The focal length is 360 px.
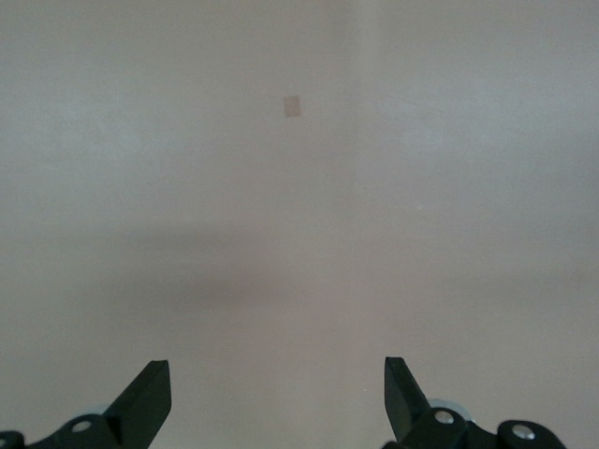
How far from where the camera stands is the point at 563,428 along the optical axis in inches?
23.50

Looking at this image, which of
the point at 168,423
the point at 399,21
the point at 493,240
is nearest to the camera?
the point at 399,21

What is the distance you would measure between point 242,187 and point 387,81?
26.3cm

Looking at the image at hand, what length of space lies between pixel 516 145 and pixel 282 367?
0.499 m

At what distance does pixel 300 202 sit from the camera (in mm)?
555

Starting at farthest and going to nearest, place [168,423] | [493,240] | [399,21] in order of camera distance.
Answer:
[168,423], [493,240], [399,21]

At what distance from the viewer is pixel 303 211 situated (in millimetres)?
557

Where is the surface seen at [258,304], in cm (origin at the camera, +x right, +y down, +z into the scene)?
(-7.0, 12.2, 58.4)

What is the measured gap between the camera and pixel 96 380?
616 millimetres

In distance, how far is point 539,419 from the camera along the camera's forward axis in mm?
596

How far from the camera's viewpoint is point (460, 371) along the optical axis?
0.588 metres

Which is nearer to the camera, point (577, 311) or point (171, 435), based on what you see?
point (577, 311)

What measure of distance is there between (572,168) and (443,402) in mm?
415

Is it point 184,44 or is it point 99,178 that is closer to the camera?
point 184,44

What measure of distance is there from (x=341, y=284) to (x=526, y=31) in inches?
17.69

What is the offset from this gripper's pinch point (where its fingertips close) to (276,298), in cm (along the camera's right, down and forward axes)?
(-3.1, 5.0, 41.7)

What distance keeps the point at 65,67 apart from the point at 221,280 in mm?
395

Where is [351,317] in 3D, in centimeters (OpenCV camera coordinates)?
(7.9, 14.3, 58.1)

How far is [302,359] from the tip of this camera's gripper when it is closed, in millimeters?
458

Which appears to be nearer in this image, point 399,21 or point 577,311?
point 399,21

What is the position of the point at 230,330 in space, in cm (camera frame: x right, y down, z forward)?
(-11.7, 16.7, 59.3)

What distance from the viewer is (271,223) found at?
1.844ft

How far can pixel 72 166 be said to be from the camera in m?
0.560

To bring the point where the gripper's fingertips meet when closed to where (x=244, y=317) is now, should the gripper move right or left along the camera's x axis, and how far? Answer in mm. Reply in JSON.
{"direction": "left", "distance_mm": 83}

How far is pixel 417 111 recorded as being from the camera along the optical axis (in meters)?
0.527

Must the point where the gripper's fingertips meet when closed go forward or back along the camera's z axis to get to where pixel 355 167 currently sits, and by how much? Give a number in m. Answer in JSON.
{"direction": "forward", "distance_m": 0.380}

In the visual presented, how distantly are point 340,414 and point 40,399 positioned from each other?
519 mm
